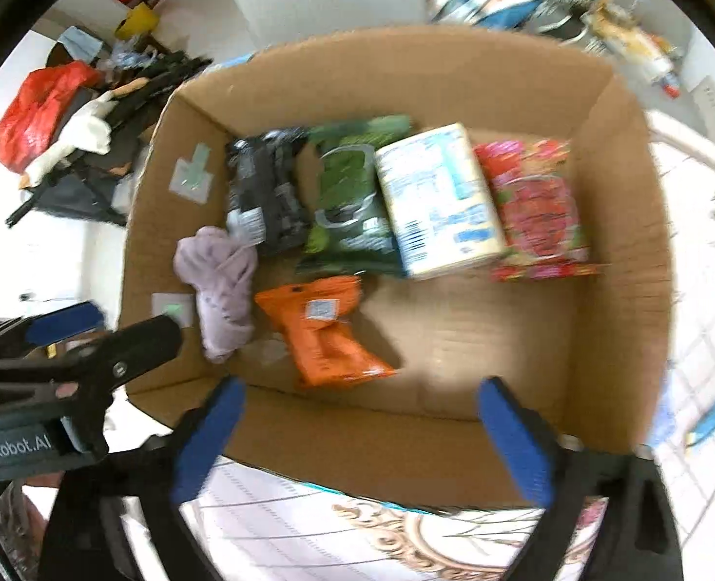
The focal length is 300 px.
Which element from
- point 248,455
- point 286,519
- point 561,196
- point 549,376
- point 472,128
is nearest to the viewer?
point 248,455

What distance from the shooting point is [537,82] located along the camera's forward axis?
0.458ft

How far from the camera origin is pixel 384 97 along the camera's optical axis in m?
0.193

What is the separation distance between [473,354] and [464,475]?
0.098 meters

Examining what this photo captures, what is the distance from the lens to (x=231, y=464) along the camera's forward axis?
27.3 centimetres

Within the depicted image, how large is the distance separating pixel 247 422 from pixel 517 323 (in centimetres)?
20.5

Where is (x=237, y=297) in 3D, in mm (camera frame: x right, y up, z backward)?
(-91, -5, -215)

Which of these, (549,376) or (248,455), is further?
(549,376)

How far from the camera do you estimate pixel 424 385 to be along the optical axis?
0.216m

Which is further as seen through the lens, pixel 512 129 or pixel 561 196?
pixel 512 129

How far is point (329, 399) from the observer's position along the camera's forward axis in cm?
23.4

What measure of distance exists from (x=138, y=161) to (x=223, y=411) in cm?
198.4

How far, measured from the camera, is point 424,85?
17.4 cm

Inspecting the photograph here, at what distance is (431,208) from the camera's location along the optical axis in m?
0.177

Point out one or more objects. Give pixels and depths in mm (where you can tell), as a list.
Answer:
- orange packet (323, 338): 192 mm
- red bag (40, 105)

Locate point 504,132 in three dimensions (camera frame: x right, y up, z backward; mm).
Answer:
(123, 133, -206)

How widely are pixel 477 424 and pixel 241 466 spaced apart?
0.810ft

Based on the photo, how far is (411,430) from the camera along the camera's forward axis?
189 millimetres
